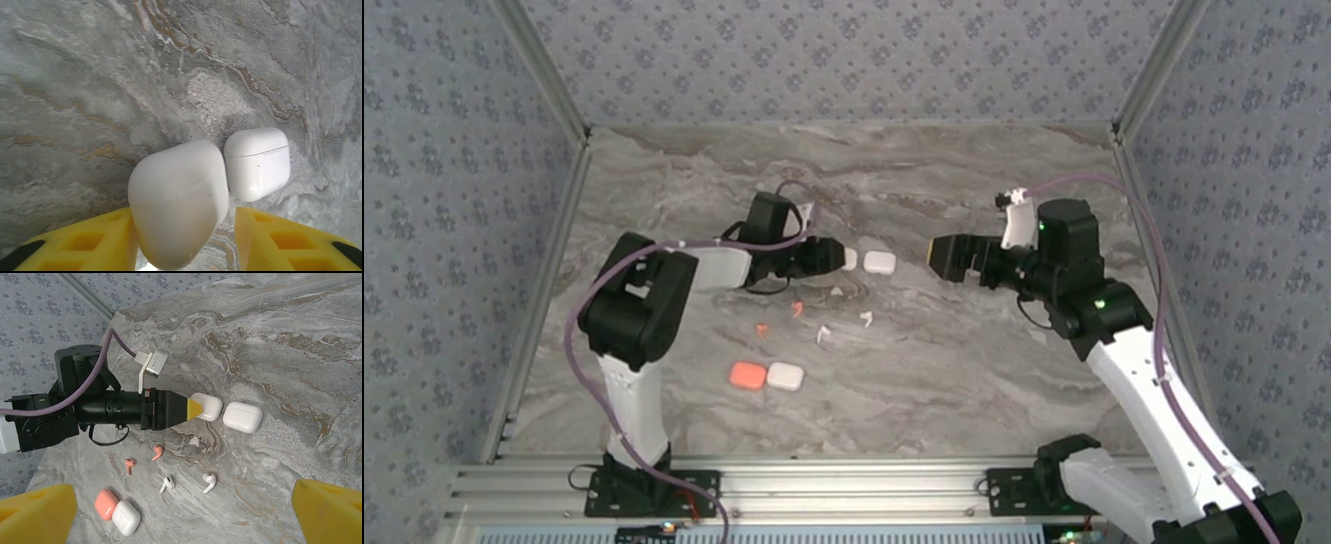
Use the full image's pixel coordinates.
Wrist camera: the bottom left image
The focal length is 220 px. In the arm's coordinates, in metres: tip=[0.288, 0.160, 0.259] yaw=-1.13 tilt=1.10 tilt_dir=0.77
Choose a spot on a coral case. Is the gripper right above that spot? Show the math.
Coral case: at (106, 503)
Spot straight below the gripper: (292, 525)
Offset right in the image ~ -0.321 m
Offset up in the image ~ 0.054 m
Image right, in the arm's axes = (cos(yaw), sin(yaw)) = (cos(-1.13), sin(-1.13)) = (0.427, -0.904)
Image up, in the arm's axes = (-sin(yaw), cos(yaw)) = (0.904, 0.427)
Move = offset right * image right + offset up * image up = -0.321 * (0.427, -0.904) + 0.054 * (0.904, 0.427) = (-0.088, 0.313) m
New position = tip + move = (0.288, 0.160) + (-0.088, 0.313) = (0.200, 0.473) m
Length of the move = sqrt((-0.088)**2 + 0.313**2) = 0.325 m
Lined up (within 0.02 m)? 0.325 >= 0.02, so no
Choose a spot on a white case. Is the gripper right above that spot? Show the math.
White case: at (126, 518)
Spot straight below the gripper: (292, 525)
Offset right in the image ~ -0.262 m
Offset up in the image ~ 0.025 m
Image right, in the arm's axes = (cos(yaw), sin(yaw)) = (cos(-1.13), sin(-1.13)) = (0.427, -0.904)
Image up, in the arm's axes = (-sin(yaw), cos(yaw)) = (0.904, 0.427)
Move = offset right * image right + offset up * image up = -0.262 * (0.427, -0.904) + 0.025 * (0.904, 0.427) = (-0.089, 0.248) m
New position = tip + move = (0.288, 0.160) + (-0.089, 0.248) = (0.199, 0.408) m
Length of the move = sqrt((-0.089)**2 + 0.248**2) = 0.263 m
Lined up (within 0.02 m)? 0.263 >= 0.02, so no
